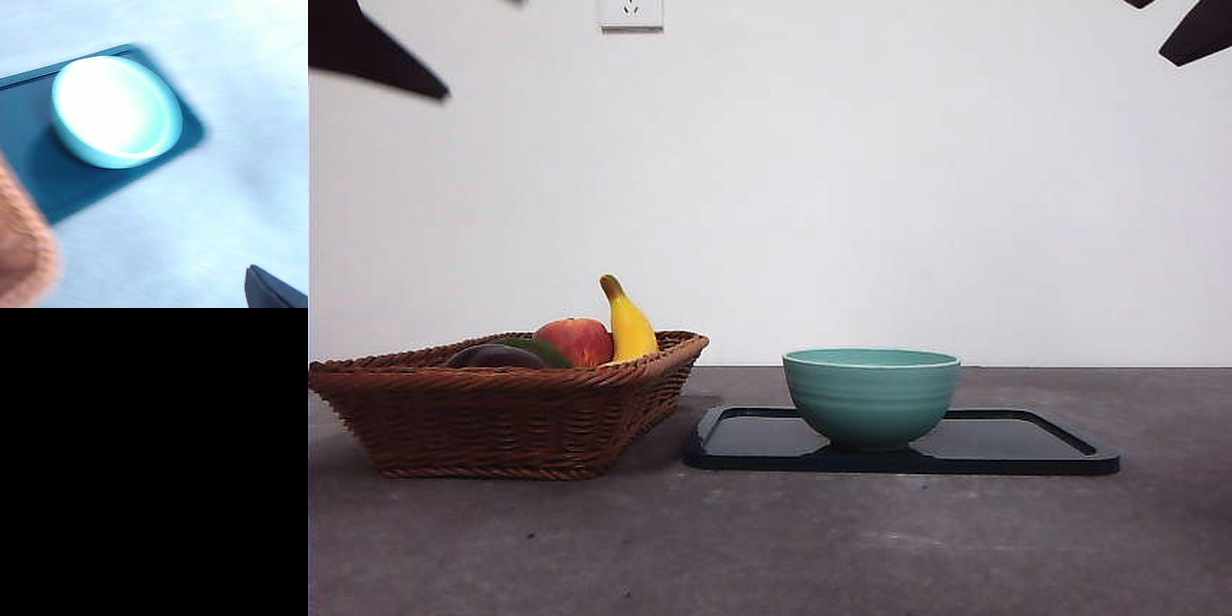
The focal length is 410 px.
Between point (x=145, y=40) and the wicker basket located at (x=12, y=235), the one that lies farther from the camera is point (x=145, y=40).
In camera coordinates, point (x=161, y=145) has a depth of 40.7 centimeters.
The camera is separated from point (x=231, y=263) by 43.7 centimeters.
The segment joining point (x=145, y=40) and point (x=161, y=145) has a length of 22.5 centimeters.
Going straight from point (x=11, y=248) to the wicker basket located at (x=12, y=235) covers 1.0 centimeters.
